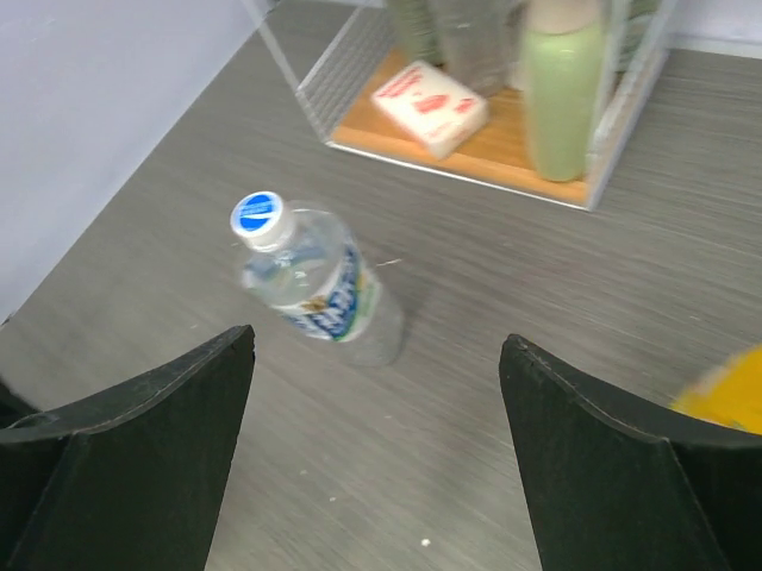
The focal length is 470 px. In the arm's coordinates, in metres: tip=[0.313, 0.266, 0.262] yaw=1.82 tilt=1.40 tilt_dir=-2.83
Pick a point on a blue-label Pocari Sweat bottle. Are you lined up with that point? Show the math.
Blue-label Pocari Sweat bottle: pixel (305, 268)
Spot straight below the gripper: (480, 459)
Gap right in the image: about -0.072 m
Gap up in the image: about 0.086 m
Image right, in the arm's axes = (cos(yaw), sin(yaw)) = (cos(1.82), sin(1.82)) = (-0.247, 0.969)
Image up, in the arm's axes = (-sin(yaw), cos(yaw)) = (-0.969, -0.247)
Move = gap right * image right + gap up * image up = -0.072 * (-0.247, 0.969) + 0.086 * (-0.969, -0.247) = (-0.066, -0.091) m
Goal = tip + move = (0.313, 0.266) + (-0.066, -0.091) = (0.247, 0.175) m
Distance to move = sqrt((-0.066)^2 + (-0.091)^2) = 0.112 m
Lined up (within 0.02 m)? 0.112 >= 0.02, so no
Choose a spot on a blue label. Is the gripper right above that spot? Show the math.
Blue label: pixel (255, 213)
Spot straight below the gripper: (480, 459)
Gap right in the image: about -0.085 m
Gap up in the image: about 0.101 m
Image right, in the arm's axes = (cos(yaw), sin(yaw)) = (cos(1.82), sin(1.82)) = (-0.247, 0.969)
Image up, in the arm's axes = (-sin(yaw), cos(yaw)) = (-0.969, -0.247)
Move = gap right * image right + gap up * image up = -0.085 * (-0.247, 0.969) + 0.101 * (-0.969, -0.247) = (-0.077, -0.107) m
Goal = tip + move = (0.313, 0.266) + (-0.077, -0.107) = (0.236, 0.159) m
Distance to move = sqrt((-0.077)^2 + (-0.107)^2) = 0.132 m
Lined up (within 0.02 m)? 0.132 >= 0.02, so no
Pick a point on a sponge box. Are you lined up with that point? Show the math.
Sponge box: pixel (441, 112)
Spot straight below the gripper: (480, 459)
Gap right in the image: about -0.001 m
Gap up in the image: about 0.316 m
Image right, in the arm's axes = (cos(yaw), sin(yaw)) = (cos(1.82), sin(1.82)) = (-0.247, 0.969)
Image up, in the arm's axes = (-sin(yaw), cos(yaw)) = (-0.969, -0.247)
Move = gap right * image right + gap up * image up = -0.001 * (-0.247, 0.969) + 0.316 * (-0.969, -0.247) = (-0.306, -0.079) m
Goal = tip + move = (0.313, 0.266) + (-0.306, -0.079) = (0.007, 0.187) m
Distance to move = sqrt((-0.306)^2 + (-0.079)^2) = 0.316 m
Lined up (within 0.02 m)? 0.316 >= 0.02, so no
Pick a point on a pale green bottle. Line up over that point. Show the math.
Pale green bottle: pixel (564, 36)
Spot straight below the gripper: (480, 459)
Gap right in the image: about 0.100 m
Gap up in the image: about 0.235 m
Image right, in the arm's axes = (cos(yaw), sin(yaw)) = (cos(1.82), sin(1.82)) = (-0.247, 0.969)
Image up, in the arm's axes = (-sin(yaw), cos(yaw)) = (-0.969, -0.247)
Move = gap right * image right + gap up * image up = 0.100 * (-0.247, 0.969) + 0.235 * (-0.969, -0.247) = (-0.252, 0.039) m
Goal = tip + move = (0.313, 0.266) + (-0.252, 0.039) = (0.061, 0.305) m
Distance to move = sqrt((-0.252)^2 + 0.039^2) = 0.255 m
Already lined up (within 0.02 m)? 0.255 >= 0.02, so no
